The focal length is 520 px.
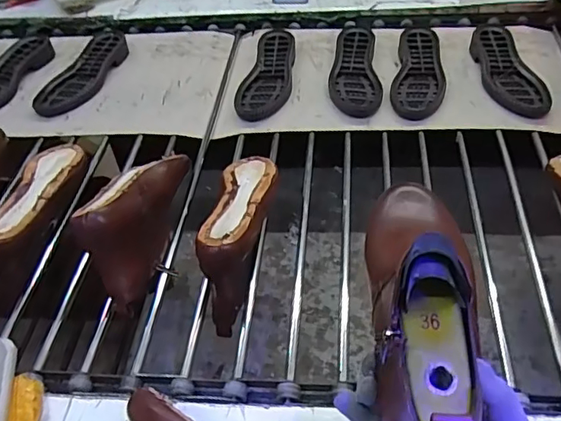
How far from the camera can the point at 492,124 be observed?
33.32 inches

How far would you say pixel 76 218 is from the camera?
2.002ft

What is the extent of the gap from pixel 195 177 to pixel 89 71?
15.19 inches

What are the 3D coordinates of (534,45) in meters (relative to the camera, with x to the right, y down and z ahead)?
(0.487, -0.316, 1.001)

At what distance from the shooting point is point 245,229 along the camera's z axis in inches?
24.49

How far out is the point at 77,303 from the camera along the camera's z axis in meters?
0.655

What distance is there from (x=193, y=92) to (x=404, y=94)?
0.383m

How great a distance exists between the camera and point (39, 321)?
63.8 centimetres

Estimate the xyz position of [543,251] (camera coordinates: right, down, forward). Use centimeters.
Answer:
(43.8, 6.9, 86.7)

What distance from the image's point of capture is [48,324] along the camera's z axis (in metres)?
0.636

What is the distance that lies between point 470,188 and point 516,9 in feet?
1.779

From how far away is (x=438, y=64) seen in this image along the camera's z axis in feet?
3.087

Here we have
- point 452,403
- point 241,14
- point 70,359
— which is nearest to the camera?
point 452,403

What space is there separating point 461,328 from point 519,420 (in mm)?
93

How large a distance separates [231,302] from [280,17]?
70.5 cm

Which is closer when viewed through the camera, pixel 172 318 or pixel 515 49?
pixel 172 318

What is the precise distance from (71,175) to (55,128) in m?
0.214

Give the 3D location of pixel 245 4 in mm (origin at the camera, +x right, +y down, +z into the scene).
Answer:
(-76, -453, 1147)

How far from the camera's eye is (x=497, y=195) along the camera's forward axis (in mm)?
749

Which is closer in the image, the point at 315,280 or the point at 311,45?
the point at 315,280

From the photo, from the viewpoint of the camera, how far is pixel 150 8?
1158 mm

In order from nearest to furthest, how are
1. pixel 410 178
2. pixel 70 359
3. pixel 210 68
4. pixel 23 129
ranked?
1. pixel 70 359
2. pixel 410 178
3. pixel 23 129
4. pixel 210 68

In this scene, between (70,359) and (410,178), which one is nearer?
(70,359)
